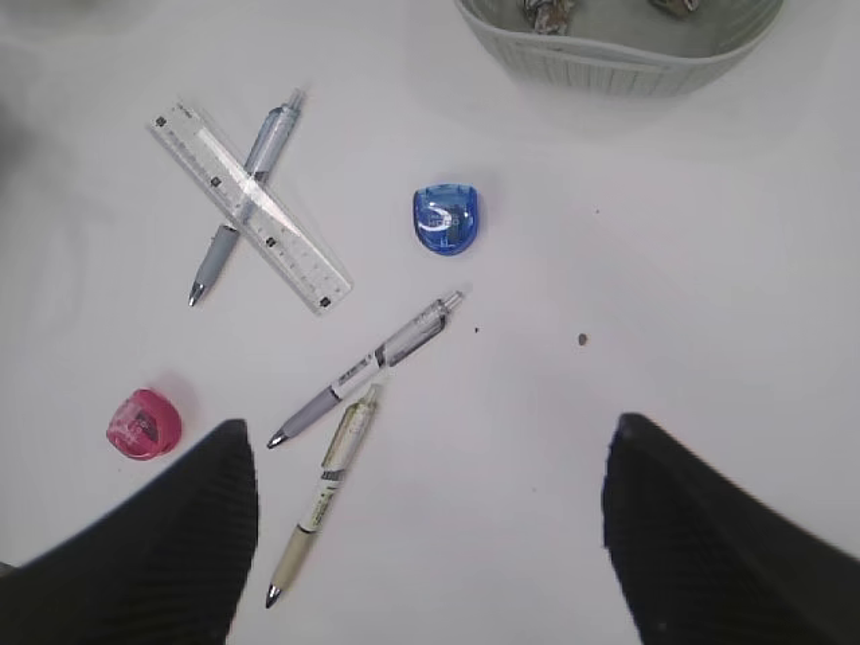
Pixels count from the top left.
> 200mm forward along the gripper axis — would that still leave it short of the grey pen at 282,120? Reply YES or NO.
YES
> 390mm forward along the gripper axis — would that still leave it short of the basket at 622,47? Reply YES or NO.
NO
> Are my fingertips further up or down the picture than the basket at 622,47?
down
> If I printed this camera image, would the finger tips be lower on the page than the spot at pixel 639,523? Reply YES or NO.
NO
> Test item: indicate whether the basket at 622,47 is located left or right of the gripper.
right
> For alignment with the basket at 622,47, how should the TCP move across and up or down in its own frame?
right: 0.086m, then up: 0.053m
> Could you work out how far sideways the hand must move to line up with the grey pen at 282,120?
left: 0.082m
